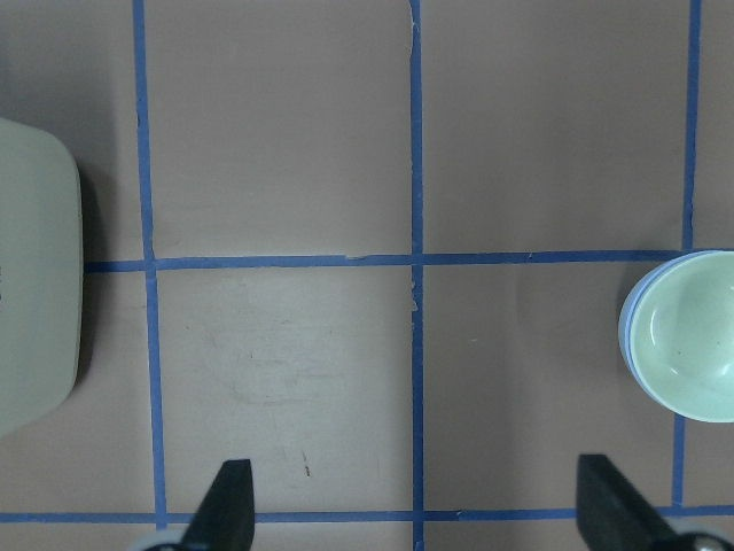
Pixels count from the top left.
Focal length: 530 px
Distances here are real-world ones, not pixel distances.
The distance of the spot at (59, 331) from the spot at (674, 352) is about 53 centimeters.
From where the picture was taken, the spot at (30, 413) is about 41 centimeters away.
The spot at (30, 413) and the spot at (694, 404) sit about 54 centimeters from each other.
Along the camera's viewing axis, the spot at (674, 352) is 47 centimeters out.
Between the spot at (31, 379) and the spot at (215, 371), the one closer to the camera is the spot at (31, 379).
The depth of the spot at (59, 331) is 43 centimeters.
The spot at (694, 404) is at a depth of 44 centimeters.
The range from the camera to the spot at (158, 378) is 48 centimeters.
